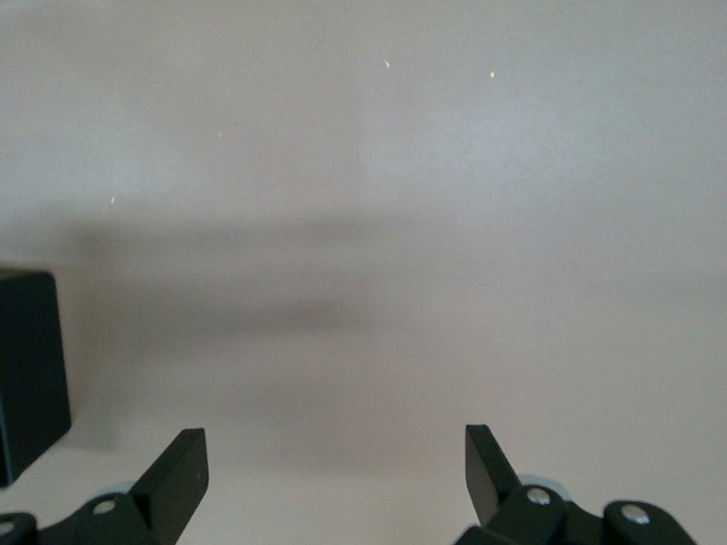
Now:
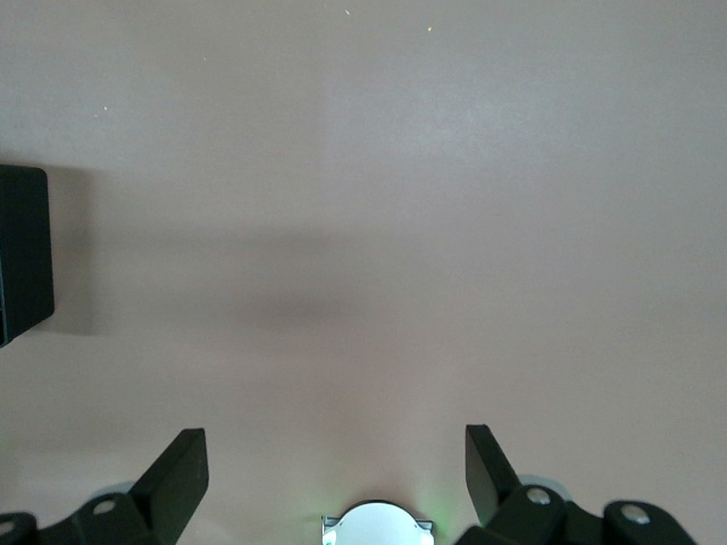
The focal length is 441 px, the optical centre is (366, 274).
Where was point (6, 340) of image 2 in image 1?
[10, 481]
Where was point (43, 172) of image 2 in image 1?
[50, 275]
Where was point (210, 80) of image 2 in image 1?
[227, 159]
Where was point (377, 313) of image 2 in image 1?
[443, 422]
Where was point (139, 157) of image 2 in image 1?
[152, 252]
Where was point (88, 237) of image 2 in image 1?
[102, 344]
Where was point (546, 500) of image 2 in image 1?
on the gripper
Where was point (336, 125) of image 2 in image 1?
[381, 201]
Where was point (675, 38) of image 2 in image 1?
out of view
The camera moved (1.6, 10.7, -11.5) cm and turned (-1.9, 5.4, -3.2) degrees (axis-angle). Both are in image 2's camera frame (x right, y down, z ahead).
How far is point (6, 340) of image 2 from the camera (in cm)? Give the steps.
In image 1: (10, 481)
Lens distortion: small
Corrected for the turn = (10, 481) rotated by (1.9, -5.4, 3.2) degrees = (-70, 458)
Parallax in y = 458 - 340 = 118 px
Pixels from centre = 458 - 274 = 184 px
Depth = (focal length · move down - pixels from centre · move ahead) / parallax = (441 · 10.7 - 184 · (-11.5)) / 118 = (4718.7 - (-2116)) / 118 = 6834.7 / 118 = 57.9 cm
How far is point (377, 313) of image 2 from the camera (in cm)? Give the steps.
In image 1: (443, 422)
Lens distortion: small
Corrected for the turn = (443, 422) rotated by (1.9, -5.4, 3.2) degrees = (392, 407)
Parallax in y = 407 - 313 = 94 px
Pixels from centre = 407 - 274 = 133 px
Depth = (focal length · move down - pixels from centre · move ahead) / parallax = (441 · 10.7 - 133 · (-11.5)) / 94 = (4718.7 - (-1529.5)) / 94 = 6248.2 / 94 = 66.5 cm
